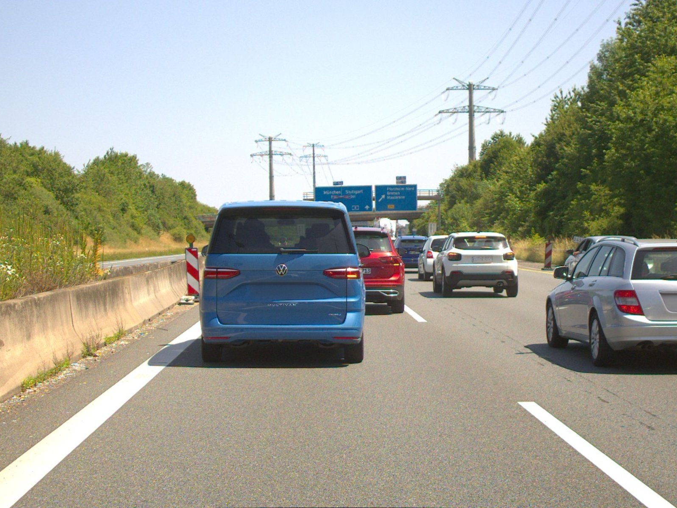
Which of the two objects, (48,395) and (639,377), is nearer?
(48,395)

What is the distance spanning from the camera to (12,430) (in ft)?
35.9

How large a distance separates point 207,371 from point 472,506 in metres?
7.82

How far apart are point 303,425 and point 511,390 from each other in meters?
3.31

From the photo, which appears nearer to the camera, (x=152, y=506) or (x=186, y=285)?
(x=152, y=506)

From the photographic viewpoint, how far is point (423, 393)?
45.9 feet

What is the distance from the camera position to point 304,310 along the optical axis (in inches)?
629

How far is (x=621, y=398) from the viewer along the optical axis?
1367 cm

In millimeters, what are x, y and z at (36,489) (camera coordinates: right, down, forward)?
(-1791, 1385, 8595)

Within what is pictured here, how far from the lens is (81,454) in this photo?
9893 millimetres

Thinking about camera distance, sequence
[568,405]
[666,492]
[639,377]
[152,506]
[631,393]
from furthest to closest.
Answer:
[639,377]
[631,393]
[568,405]
[666,492]
[152,506]

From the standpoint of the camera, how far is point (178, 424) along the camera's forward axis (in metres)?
11.4

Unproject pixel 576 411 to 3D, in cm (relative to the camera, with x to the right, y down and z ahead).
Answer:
(202, 133, 1233)

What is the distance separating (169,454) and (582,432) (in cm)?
325

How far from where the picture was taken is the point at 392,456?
9.88 meters

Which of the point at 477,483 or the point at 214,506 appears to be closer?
the point at 214,506

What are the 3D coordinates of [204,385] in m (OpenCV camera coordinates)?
(-1.33, 1.29, 14.38)

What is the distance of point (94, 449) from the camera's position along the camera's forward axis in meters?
10.0

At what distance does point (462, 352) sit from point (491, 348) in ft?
2.50

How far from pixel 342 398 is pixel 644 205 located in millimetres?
57738

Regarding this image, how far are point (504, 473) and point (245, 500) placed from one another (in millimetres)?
1841

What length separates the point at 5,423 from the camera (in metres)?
11.5

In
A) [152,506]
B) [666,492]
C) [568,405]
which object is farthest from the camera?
[568,405]
